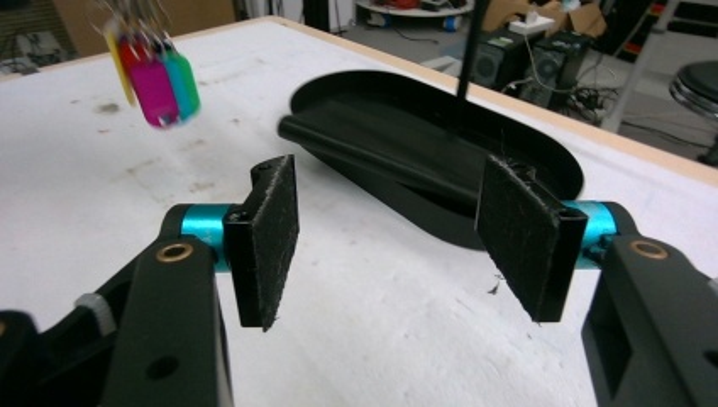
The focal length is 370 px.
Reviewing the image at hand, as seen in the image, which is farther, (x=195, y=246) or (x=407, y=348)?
(x=407, y=348)

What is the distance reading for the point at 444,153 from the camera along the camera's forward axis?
35.9 cm

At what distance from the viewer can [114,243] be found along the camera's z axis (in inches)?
10.60

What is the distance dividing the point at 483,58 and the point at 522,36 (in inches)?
8.08

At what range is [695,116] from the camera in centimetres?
175.0

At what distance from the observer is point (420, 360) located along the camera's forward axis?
20.6 cm

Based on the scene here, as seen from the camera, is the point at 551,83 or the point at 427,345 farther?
the point at 551,83

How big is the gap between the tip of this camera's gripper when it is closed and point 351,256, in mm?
154

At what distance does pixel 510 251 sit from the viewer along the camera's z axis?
0.09m

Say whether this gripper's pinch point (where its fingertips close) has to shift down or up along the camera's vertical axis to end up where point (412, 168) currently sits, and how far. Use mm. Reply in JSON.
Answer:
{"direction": "up", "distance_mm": 31}

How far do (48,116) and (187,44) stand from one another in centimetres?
25.3

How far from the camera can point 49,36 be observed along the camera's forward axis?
157.2 centimetres

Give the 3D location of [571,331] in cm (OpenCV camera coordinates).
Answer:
(12.8, 7.7, 22.0)

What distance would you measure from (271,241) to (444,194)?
0.625ft

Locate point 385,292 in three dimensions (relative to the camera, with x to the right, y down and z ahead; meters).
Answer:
(0.017, 0.058, 0.240)

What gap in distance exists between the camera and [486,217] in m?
0.11

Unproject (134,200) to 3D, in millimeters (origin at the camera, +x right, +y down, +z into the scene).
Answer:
(-186, -2, 305)

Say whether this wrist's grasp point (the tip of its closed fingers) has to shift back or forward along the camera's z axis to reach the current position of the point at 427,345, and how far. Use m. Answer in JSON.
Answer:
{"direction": "forward", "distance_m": 0.101}

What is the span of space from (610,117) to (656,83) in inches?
28.61

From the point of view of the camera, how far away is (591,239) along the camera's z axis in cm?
8.1

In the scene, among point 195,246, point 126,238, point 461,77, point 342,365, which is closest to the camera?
point 195,246

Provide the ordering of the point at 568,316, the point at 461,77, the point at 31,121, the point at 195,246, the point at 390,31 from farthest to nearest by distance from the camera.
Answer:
1. the point at 390,31
2. the point at 31,121
3. the point at 461,77
4. the point at 568,316
5. the point at 195,246

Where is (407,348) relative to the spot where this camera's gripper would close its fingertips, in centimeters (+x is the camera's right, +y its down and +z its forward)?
(1.9, 7.7, 9.9)

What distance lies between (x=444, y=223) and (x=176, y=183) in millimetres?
230

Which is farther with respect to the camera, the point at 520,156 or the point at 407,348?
the point at 520,156

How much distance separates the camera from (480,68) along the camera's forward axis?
156.8 cm

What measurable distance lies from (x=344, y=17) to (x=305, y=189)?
2300mm
